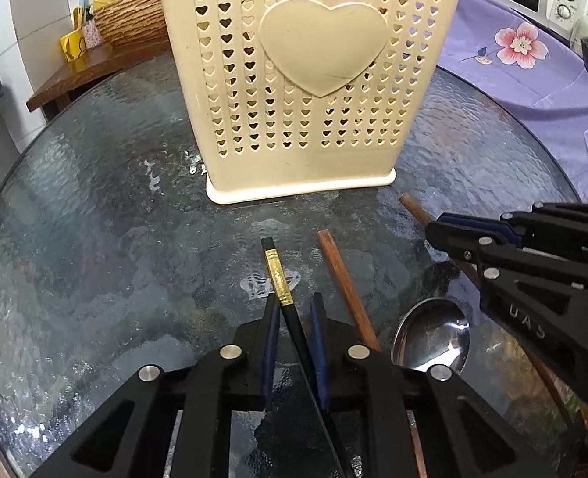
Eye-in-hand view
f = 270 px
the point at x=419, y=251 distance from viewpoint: 6.1 in
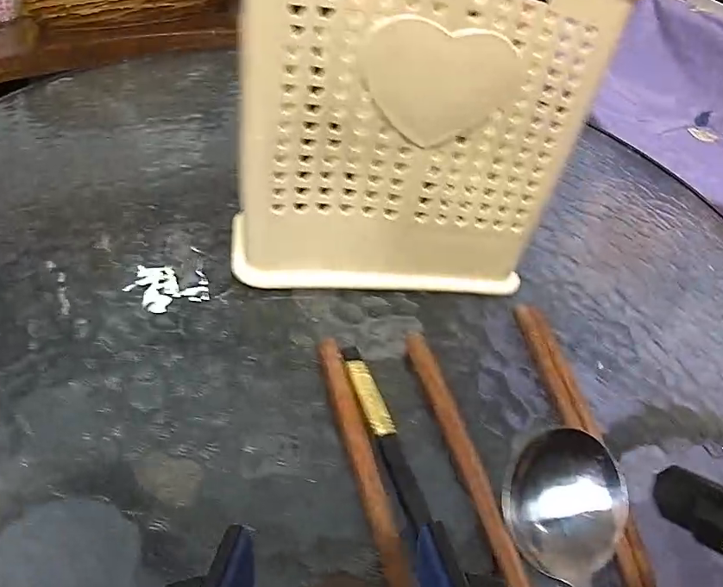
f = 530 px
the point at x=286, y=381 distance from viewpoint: 7.4 in
